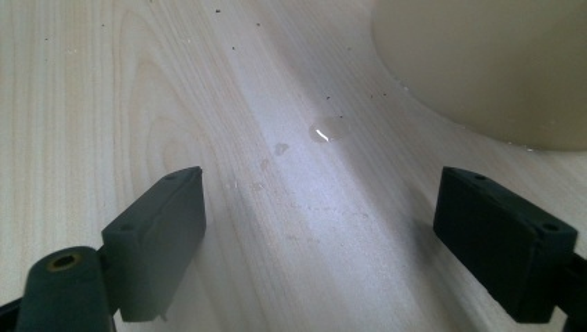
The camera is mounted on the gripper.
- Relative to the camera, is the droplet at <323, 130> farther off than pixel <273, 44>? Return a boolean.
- False
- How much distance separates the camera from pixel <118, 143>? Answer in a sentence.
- The estimated depth of pixel <118, 143> from the camera is 12.1 cm.
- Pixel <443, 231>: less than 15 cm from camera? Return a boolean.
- True
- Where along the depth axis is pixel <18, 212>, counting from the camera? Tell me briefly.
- Pixel <18, 212> sits 10.7 cm from the camera.
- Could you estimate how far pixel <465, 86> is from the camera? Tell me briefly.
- The distance between the lens and pixel <465, 86> is 12.9 cm.
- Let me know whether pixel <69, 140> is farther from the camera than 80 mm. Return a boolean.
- True
